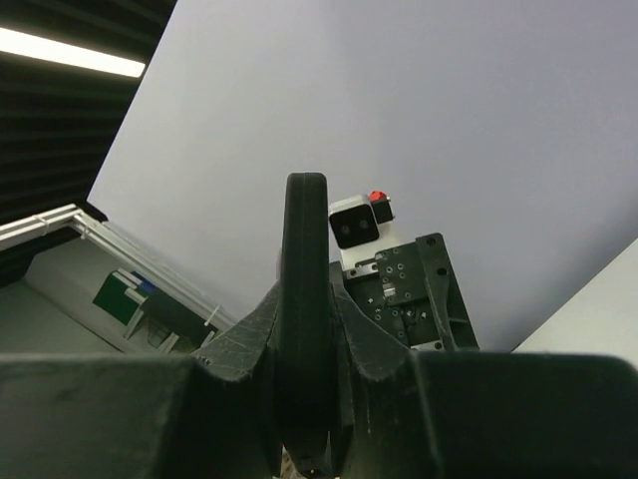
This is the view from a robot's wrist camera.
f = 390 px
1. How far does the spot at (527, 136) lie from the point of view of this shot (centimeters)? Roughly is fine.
Close to 70 cm.
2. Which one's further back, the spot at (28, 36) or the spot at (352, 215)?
The farther one is the spot at (28, 36).
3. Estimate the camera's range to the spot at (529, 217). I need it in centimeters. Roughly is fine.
The camera is 74 cm from the spot at (529, 217).
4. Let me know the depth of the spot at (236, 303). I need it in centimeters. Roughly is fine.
It's about 87 cm away.
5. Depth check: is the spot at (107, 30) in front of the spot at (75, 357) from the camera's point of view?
No
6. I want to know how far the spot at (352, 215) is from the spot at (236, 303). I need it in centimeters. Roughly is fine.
57 cm
